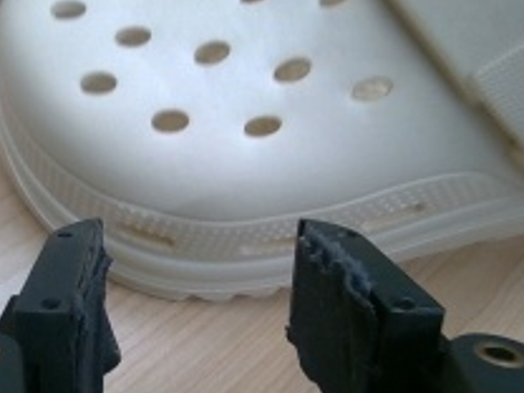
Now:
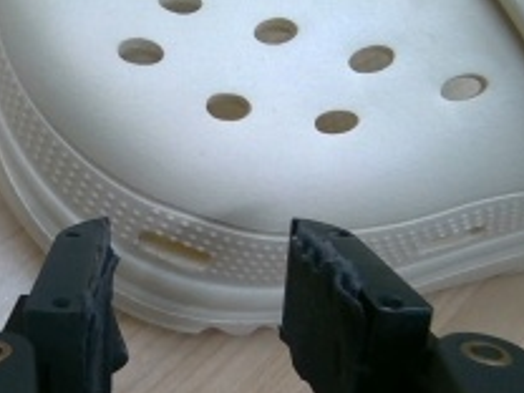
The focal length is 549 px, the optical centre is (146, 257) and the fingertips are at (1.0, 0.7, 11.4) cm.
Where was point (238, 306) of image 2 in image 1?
[213, 278]
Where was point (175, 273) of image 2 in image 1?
[149, 253]
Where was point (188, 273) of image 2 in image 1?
[159, 253]
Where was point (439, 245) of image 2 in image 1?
[382, 222]
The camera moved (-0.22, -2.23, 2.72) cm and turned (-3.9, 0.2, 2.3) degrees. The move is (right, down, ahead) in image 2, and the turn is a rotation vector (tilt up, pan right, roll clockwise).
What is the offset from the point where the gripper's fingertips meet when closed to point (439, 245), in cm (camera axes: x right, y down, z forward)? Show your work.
Same point in image 1: (382, 222)
Lens distortion: small
Without the rotation = (382, 222) rotated by (3.9, -0.2, -2.3) degrees = (379, 175)
Parallax in y = 175 - 245 = -70 px
Pixels from centre = 175 - 257 = -82 px
Depth = (focal length * move down - pixels from centre * move ahead) / parallax = (549 * (-2.23) - (-82) * 2.72) / (-70) = (-1224.27 - (-223.04)) / (-70) = -1001.23 / (-70) = 14.3 cm
Right of the camera = (x - centre x) * depth / focal length = (439 - 146) * 14.3 / 549 = 7.6 cm
Down from the camera = (y - centre y) * depth / focal length = (245 - 257) * 14.3 / 549 = -0.3 cm
From the fingertips = (right, down, depth) - fingertips = (7.6, -0.3, 14.3) - (1.0, 0.7, 11.4) = (6.6, -1.0, 2.9) cm
Between the fingers? no
